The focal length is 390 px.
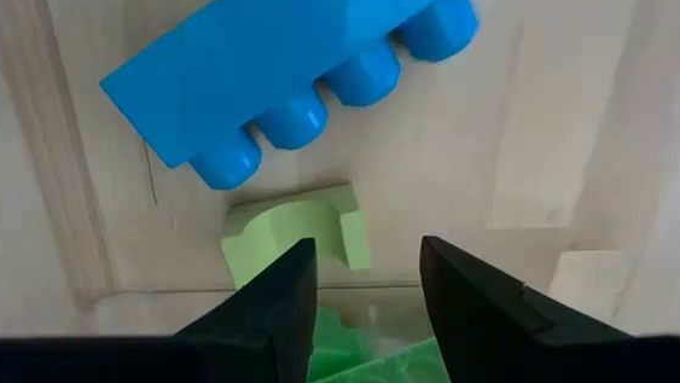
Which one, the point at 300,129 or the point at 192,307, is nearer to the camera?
the point at 300,129

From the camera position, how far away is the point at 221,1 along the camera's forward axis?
12.6 cm

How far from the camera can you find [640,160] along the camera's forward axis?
0.203 meters

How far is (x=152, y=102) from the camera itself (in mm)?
135

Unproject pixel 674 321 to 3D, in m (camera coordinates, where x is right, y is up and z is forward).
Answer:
(0.213, -0.083, 0.252)

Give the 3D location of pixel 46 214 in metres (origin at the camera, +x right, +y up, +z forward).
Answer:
(-0.142, -0.011, 0.186)

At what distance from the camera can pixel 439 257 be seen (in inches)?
3.60

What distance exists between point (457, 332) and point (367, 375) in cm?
11.0

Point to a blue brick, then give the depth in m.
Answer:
(289,68), 0.136 m

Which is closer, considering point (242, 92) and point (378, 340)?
point (242, 92)

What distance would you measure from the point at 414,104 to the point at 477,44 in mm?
36

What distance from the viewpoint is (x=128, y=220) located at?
0.625 ft

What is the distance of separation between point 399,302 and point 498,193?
79 millimetres

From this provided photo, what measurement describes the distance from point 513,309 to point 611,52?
16.8 cm

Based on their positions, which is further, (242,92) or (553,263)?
(553,263)

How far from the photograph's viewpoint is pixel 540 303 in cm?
6.9

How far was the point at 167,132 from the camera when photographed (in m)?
0.140

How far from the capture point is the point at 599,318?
0.246 m
